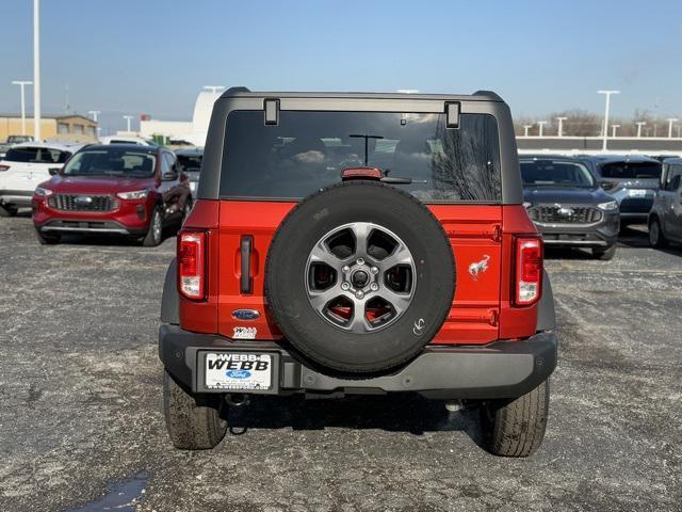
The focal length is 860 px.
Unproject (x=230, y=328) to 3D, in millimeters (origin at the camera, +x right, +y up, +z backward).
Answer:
(-528, -344, -4121)

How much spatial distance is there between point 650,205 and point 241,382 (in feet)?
49.1

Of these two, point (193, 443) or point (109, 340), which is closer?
point (193, 443)

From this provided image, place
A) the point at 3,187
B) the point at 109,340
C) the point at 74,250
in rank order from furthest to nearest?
the point at 3,187
the point at 74,250
the point at 109,340

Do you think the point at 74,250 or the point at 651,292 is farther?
the point at 74,250

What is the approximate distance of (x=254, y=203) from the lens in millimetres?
4125

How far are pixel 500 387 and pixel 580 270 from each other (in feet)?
28.9

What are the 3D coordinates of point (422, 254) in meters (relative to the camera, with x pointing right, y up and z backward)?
(0.35, 0.01, -3.72)

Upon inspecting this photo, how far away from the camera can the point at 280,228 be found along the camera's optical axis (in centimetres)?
377

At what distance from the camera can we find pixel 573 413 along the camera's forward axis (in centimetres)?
548

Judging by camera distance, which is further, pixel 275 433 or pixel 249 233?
pixel 275 433

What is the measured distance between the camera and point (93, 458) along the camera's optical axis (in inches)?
177

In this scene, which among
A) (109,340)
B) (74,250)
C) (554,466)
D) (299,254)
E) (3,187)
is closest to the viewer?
(299,254)

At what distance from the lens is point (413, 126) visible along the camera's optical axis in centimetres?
426

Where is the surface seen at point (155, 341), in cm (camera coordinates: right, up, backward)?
(-157, -72, -727)

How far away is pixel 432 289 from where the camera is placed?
373 centimetres

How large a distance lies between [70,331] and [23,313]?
1.03 meters

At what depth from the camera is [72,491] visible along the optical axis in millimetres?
4039

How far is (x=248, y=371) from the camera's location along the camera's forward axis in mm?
3971

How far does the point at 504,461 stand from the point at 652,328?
4.35m

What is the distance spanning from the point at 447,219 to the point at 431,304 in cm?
53

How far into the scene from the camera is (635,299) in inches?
393

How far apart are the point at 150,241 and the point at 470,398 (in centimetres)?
1057
